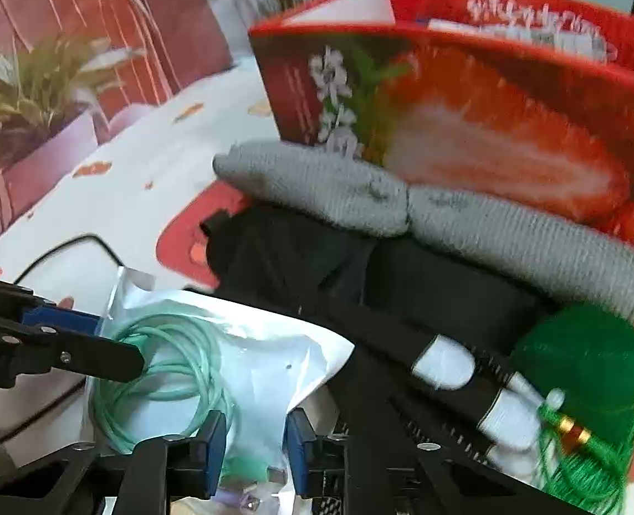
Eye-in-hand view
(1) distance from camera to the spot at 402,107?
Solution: about 23.1 centimeters
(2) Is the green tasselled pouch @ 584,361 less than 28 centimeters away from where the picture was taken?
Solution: yes
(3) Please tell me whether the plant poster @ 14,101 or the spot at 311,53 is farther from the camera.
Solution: the plant poster @ 14,101
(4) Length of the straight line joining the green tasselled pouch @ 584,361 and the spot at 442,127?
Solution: about 14.7 centimeters
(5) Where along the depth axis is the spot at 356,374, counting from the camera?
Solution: about 17.6 centimeters
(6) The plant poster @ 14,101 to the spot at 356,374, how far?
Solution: about 48.6 centimeters
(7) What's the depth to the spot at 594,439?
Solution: about 13.9 centimeters
